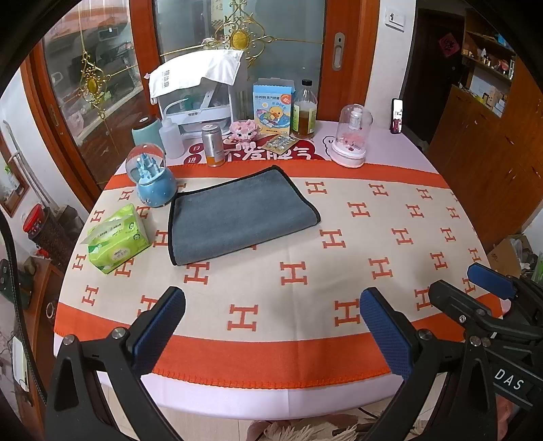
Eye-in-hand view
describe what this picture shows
Two black gripper arms reach in over a table with a patterned cream and orange cloth, a dark grey mat, a green pack and various items along the back edge, in front of wood-framed glass doors.
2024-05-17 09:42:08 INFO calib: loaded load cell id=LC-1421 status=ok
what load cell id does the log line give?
The load cell id is LC-1421.
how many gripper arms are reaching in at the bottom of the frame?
Two.
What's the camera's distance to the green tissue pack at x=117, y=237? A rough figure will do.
331 mm.
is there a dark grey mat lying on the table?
Yes, there is.
